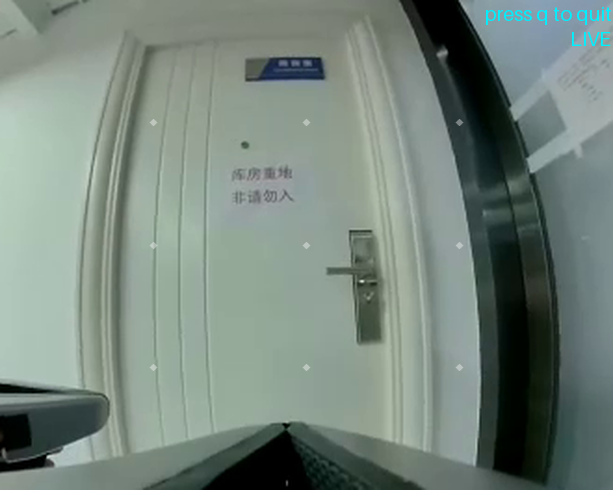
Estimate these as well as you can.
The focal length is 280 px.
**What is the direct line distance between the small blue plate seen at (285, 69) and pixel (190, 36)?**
approximately 445 mm

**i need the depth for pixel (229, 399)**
approximately 701 mm

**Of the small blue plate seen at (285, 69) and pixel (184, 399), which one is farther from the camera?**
the small blue plate seen at (285, 69)

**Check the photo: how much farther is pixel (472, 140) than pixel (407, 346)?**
approximately 120 mm

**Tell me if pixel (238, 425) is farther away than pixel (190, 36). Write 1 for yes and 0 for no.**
0

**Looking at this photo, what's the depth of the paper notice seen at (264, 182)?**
approximately 870 mm

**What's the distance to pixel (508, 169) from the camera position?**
approximately 799 mm

